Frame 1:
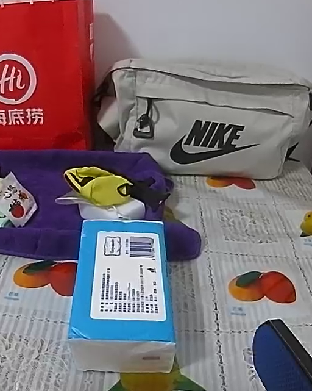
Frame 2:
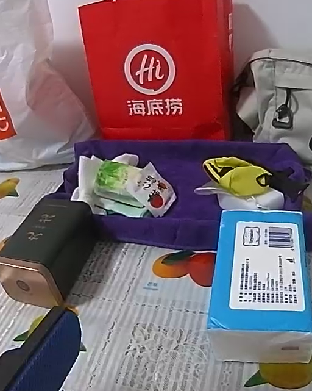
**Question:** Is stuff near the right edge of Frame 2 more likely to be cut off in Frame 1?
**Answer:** No.

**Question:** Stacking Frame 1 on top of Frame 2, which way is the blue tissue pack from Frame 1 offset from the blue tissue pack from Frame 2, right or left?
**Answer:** Left.

